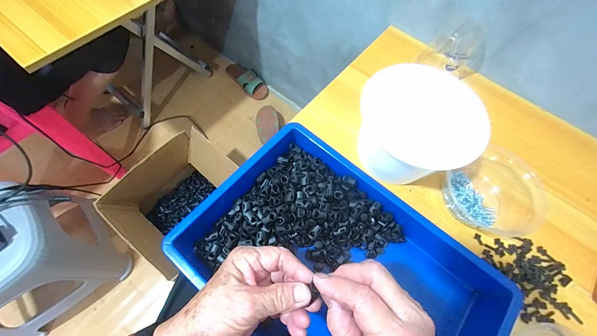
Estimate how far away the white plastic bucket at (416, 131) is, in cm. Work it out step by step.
Edges: (359, 126), (490, 126)
Actual size ≈ 20.2 cm
Size in the image = 490 - 359 = 131 px
Focal length ≈ 260 px
Depth = focal length × actual size / size in the image = 260 × 20.2 / 131 = 40.1 cm
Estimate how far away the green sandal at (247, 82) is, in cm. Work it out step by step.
Edges: (231, 63), (266, 98)
Actual size ≈ 21.0 cm
Size in the image = √((266 - 231)² + (98 - 63)²) = 49 px
Depth = focal length × actual size / size in the image = 260 × 21.0 / 49 = 111.4 cm
